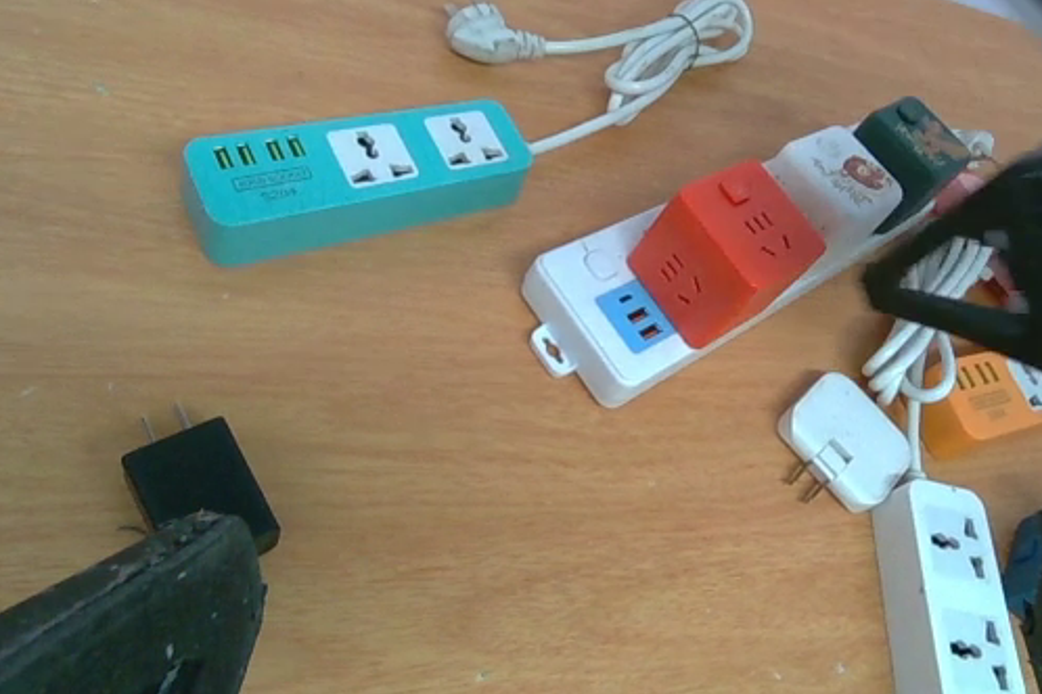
Suppose a haze effect is added that grows stronger toward the bottom of the picture; which of the white corded plug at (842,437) or the teal USB socket looks hazier?
a. the white corded plug b. the teal USB socket
-> a
If this picture were rotated 180 degrees, would the white corded plug end up to the left or right of the teal USB socket?
a. left b. right
-> a
Which of the image's two halves, right or left, should you print if you want the white corded plug in the print?
a. right b. left
-> a
Which side of the image centre has room free of the teal USB socket, right or left?
a. left b. right
-> b
Cutting away the image from the bottom up, is the teal USB socket gone before the white corded plug?
a. yes b. no
-> b
